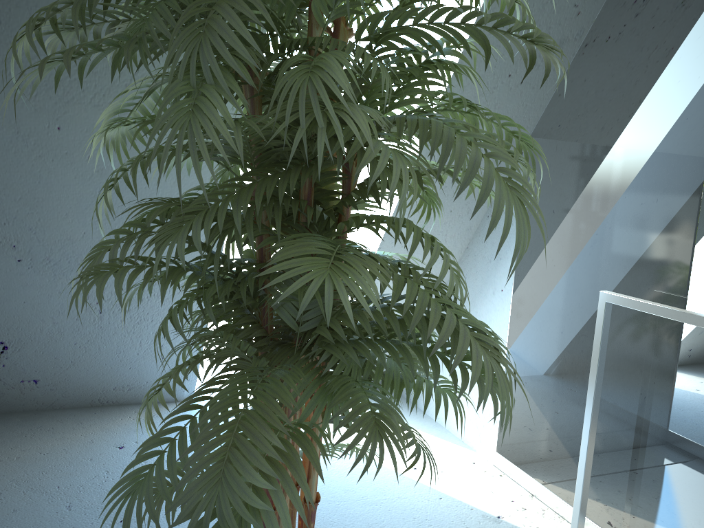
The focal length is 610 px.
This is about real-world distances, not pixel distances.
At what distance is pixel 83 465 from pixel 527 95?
2.18m

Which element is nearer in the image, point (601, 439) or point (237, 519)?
point (237, 519)

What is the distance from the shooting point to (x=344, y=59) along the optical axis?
32.2 inches

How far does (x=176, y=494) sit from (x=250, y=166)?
65 cm

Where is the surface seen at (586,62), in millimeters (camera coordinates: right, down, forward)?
(813, -698, 2117)

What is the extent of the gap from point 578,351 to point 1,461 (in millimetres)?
2174

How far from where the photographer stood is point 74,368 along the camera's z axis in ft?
8.76

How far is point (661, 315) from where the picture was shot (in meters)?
1.67

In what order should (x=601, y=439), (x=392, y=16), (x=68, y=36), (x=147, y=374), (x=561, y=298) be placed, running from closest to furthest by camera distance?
(x=392, y=16) → (x=68, y=36) → (x=601, y=439) → (x=561, y=298) → (x=147, y=374)

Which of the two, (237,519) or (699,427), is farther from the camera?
(699,427)

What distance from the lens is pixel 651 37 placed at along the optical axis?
187cm

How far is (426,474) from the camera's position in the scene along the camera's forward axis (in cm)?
245

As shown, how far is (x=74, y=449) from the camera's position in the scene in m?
2.46

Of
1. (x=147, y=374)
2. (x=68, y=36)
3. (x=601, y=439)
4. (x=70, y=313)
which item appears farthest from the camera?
(x=147, y=374)

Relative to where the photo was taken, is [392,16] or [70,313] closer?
[392,16]

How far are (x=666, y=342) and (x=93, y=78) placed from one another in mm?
1851

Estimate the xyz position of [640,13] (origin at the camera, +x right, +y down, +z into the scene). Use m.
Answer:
(0.90, -0.78, 1.91)

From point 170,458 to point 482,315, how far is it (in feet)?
6.09

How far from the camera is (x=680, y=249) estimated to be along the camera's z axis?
1.76 metres

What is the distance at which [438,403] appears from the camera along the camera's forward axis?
1.05m

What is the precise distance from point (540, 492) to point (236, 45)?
6.78 ft

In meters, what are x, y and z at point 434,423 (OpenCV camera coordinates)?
(0.40, 0.78, 2.99)

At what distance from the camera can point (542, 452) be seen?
2.30 meters
